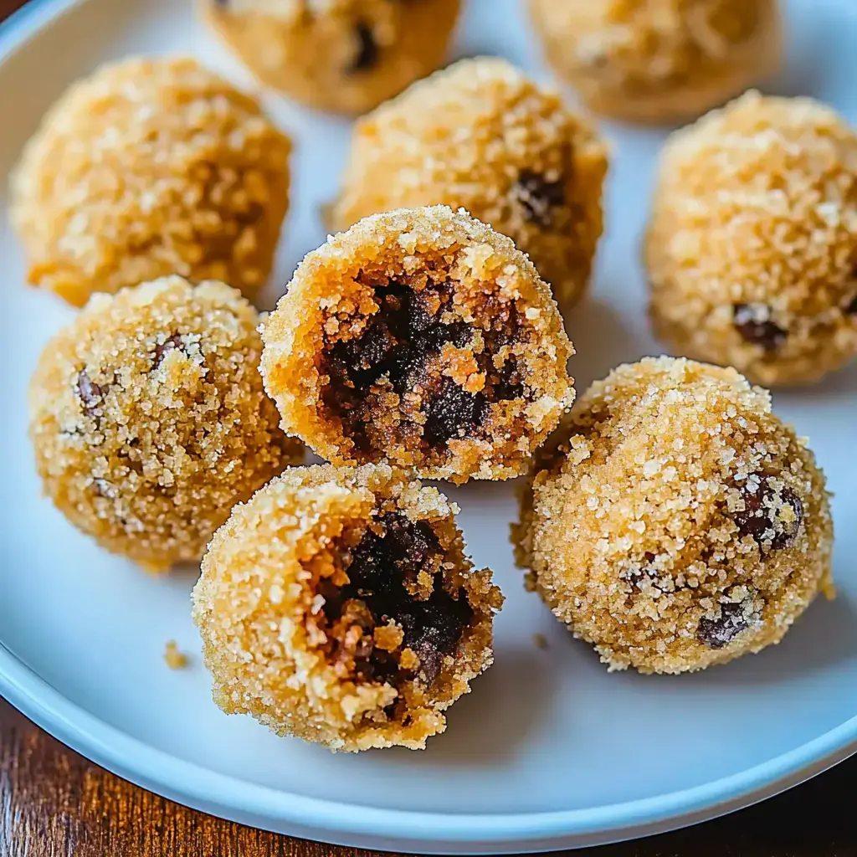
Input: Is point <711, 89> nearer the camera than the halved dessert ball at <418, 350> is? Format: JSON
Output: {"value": false}
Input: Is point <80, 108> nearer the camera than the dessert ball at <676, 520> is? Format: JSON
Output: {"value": false}
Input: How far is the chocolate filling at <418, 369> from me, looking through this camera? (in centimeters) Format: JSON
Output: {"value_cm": 20.4}
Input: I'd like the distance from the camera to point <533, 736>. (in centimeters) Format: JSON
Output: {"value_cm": 21.7}
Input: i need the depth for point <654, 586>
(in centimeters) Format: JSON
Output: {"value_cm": 20.7}
